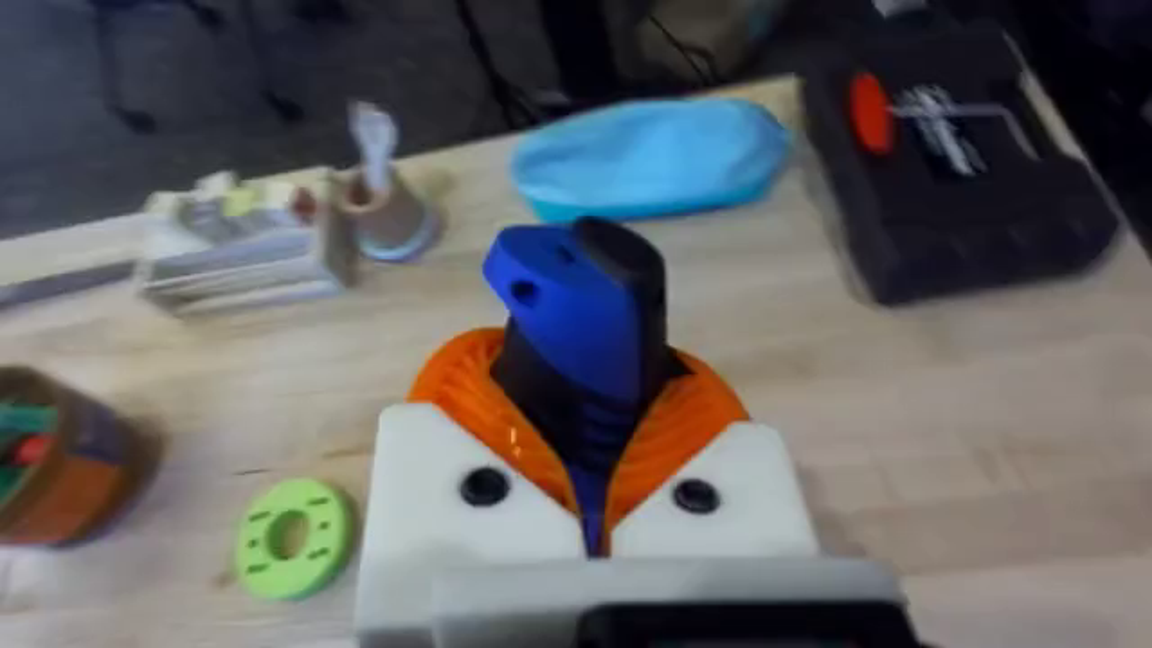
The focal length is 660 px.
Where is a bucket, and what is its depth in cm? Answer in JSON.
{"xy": [65, 495], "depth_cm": 49.8}
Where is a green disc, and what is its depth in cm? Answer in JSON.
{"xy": [285, 573], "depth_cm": 48.4}
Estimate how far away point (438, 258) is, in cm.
62.1
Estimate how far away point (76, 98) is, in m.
2.410
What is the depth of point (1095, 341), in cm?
48.3
